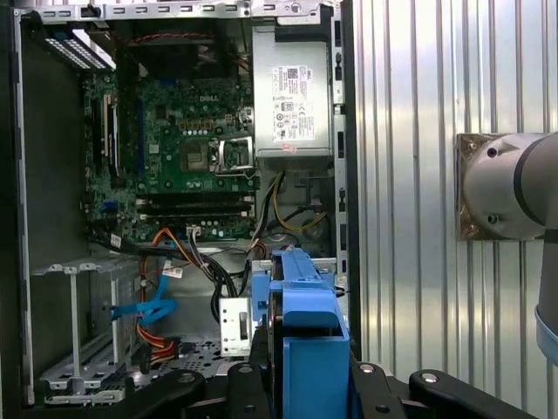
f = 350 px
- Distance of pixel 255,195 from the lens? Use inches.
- About 19.7 in
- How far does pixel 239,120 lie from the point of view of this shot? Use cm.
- About 49.0 cm
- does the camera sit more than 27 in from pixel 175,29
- No
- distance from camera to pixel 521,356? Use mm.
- About 522 mm
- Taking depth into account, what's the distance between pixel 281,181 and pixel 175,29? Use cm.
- About 22.3 cm
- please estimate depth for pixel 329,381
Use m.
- About 0.107 m
